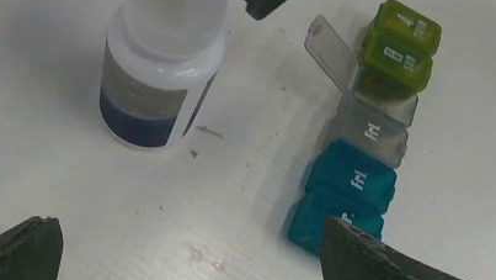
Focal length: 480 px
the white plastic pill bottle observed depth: 17.5 cm
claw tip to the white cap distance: 8.4 cm
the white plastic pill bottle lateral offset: left by 0.9 cm
